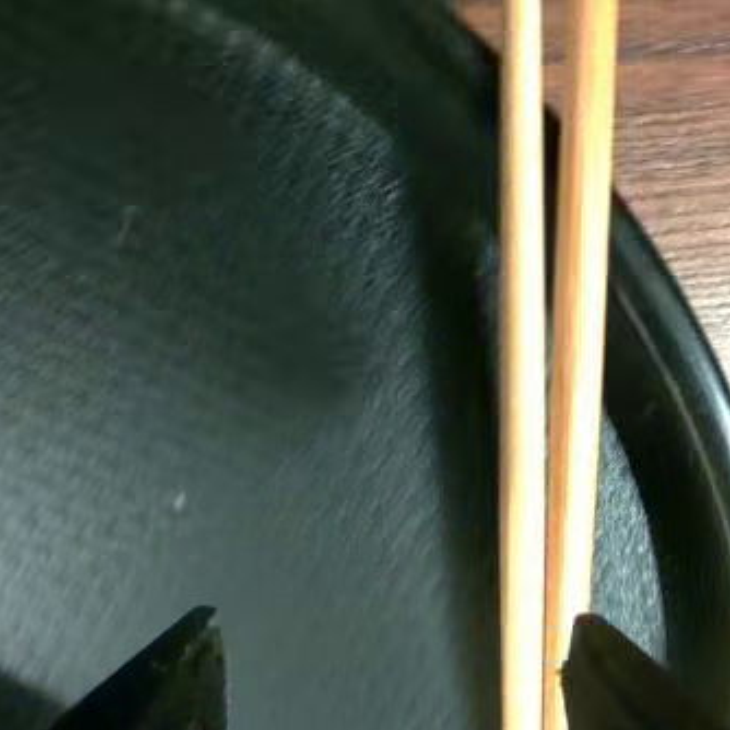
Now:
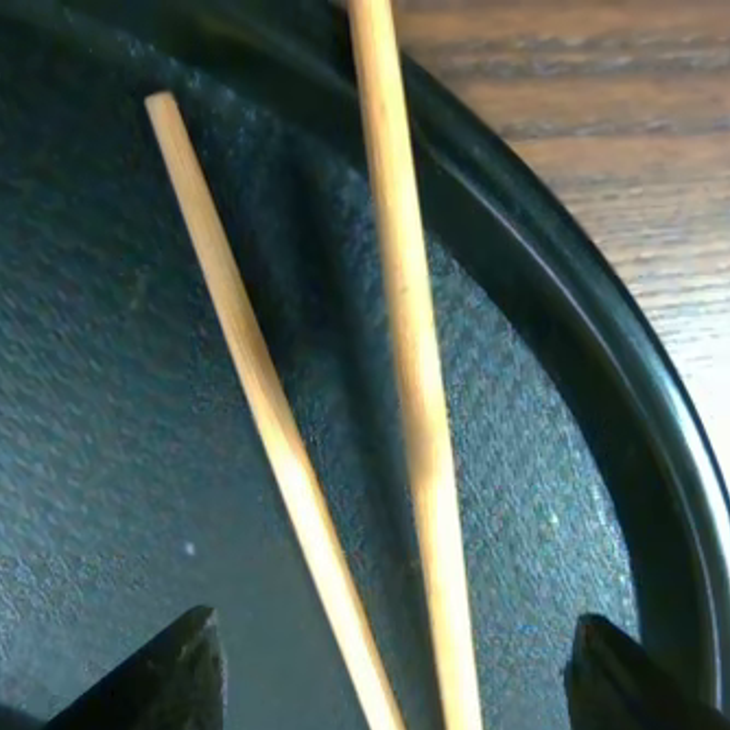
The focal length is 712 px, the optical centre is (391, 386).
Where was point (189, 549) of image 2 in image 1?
[180, 499]
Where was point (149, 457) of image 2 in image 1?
[137, 403]
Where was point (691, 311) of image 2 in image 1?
[710, 252]
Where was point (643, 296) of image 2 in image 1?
[659, 236]
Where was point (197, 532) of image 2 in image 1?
[187, 484]
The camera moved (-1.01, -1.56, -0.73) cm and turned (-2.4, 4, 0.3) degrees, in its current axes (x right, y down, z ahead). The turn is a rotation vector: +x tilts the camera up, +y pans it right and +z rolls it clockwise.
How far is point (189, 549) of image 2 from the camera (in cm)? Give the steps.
Match in image 1: (180, 499)
Lens distortion: small
Corrected for the turn = (180, 499) rotated by (2.4, -4, -0.3) degrees = (127, 472)
Disparity in y = 472 - 549 = -77 px
Pixels from centre = 472 - 386 = 86 px
Depth = (focal length * move down - pixels from centre * move ahead) / disparity = (712 * (-1.56) - 86 * (-0.73)) / (-77) = (-1110.72 - (-62.78)) / (-77) = -1047.94 / (-77) = 13.6 cm
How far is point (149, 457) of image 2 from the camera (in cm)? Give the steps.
Match in image 1: (137, 403)
Lens distortion: small
Corrected for the turn = (137, 403) rotated by (2.4, -4, -0.3) degrees = (79, 375)
Disparity in y = 375 - 457 = -82 px
Pixels from centre = 375 - 386 = -11 px
Depth = (focal length * move down - pixels from centre * move ahead) / disparity = (712 * (-1.56) - (-11) * (-0.73)) / (-82) = (-1110.72 - 8.03) / (-82) = -1118.75 / (-82) = 13.6 cm
